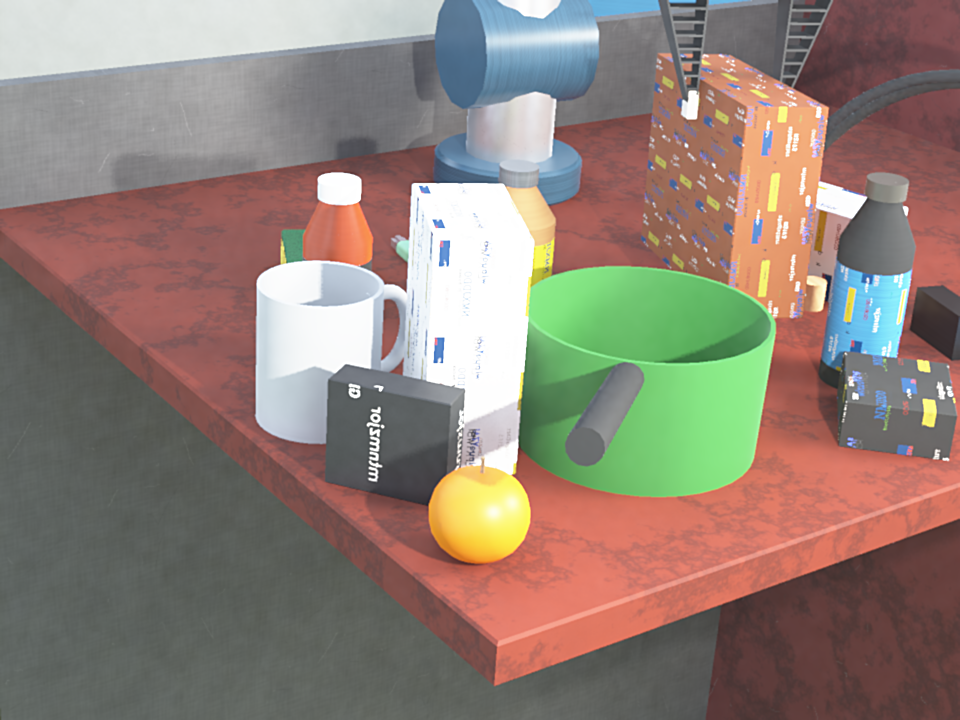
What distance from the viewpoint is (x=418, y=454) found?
1087mm

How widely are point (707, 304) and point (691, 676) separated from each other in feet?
4.137

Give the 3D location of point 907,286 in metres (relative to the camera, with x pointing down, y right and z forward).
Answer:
(-0.054, 0.313, 1.275)

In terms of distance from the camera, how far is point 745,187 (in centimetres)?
124.8

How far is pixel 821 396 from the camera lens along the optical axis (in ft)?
4.226

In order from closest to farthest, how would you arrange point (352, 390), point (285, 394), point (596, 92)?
point (352, 390)
point (285, 394)
point (596, 92)

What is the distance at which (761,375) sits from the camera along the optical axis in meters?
1.138

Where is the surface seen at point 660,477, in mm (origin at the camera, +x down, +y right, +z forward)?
(76, 116, 1123)

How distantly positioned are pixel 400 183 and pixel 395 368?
42.9 cm

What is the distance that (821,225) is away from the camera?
1.446m

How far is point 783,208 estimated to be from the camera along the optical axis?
4.134ft

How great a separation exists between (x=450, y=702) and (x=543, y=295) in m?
1.033

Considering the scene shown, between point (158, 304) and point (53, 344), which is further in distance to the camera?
point (53, 344)

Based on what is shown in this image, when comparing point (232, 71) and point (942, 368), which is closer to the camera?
point (942, 368)

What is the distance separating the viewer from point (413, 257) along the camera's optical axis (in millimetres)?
1162

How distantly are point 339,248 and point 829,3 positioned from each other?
1.372 ft

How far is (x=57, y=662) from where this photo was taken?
176.3 centimetres
